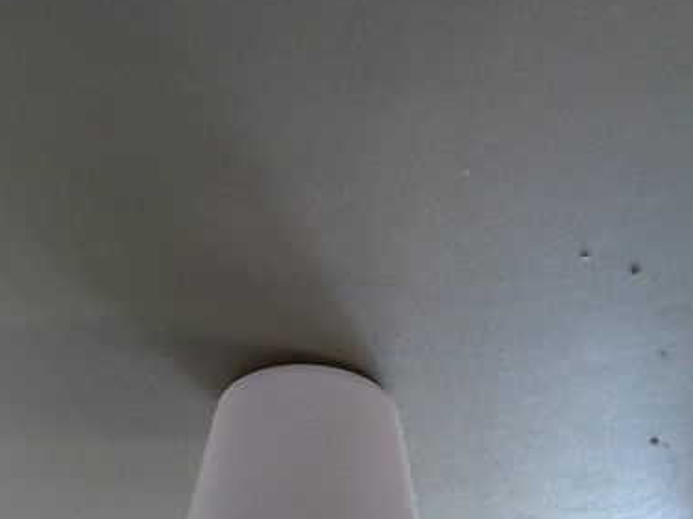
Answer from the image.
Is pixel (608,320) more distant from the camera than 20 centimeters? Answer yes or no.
yes

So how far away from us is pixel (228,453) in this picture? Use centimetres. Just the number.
23.8

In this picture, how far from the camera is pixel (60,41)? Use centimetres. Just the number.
16.3

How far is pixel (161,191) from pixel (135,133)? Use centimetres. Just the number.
1.9

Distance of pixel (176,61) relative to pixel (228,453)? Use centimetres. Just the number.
11.8

